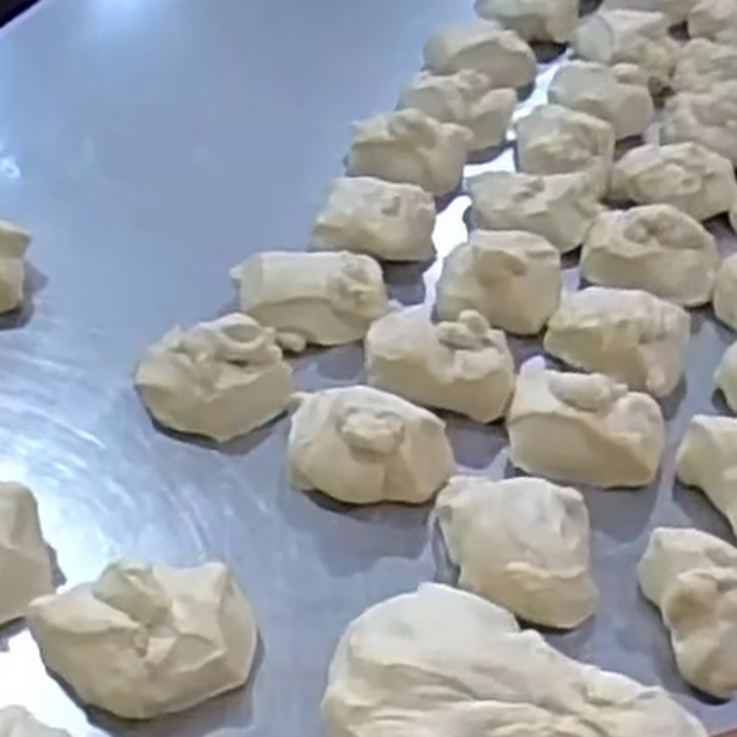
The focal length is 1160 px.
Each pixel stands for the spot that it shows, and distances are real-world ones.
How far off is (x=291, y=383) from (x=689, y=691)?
361 millimetres

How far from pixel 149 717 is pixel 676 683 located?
0.309m

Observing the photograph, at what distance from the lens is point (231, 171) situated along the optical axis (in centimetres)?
169.7

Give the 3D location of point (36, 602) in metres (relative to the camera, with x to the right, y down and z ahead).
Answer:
(-0.193, 0.136, 0.672)

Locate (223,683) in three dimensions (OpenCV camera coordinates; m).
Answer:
(-0.083, 0.179, 0.658)

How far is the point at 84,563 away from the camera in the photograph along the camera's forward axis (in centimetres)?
74.0

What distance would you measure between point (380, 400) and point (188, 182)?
3.312ft

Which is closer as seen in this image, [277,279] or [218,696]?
[218,696]

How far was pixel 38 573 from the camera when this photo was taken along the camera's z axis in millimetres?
703

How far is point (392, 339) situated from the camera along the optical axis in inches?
33.01

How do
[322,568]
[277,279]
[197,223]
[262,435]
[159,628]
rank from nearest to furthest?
[159,628] → [322,568] → [262,435] → [277,279] → [197,223]

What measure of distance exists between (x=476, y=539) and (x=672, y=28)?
758 mm

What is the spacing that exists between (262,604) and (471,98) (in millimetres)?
597

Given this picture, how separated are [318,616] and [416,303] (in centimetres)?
32.0

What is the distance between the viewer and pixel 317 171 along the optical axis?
1712 mm

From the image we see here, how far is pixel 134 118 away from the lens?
5.174ft

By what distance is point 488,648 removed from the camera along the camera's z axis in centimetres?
63.0

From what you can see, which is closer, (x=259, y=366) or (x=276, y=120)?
(x=259, y=366)

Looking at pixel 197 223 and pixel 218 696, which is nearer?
pixel 218 696

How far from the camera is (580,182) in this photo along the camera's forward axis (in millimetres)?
996

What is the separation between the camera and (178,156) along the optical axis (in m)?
1.656

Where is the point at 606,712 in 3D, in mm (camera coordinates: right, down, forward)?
(128, 185, 618)

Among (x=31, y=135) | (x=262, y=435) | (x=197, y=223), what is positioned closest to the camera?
(x=262, y=435)
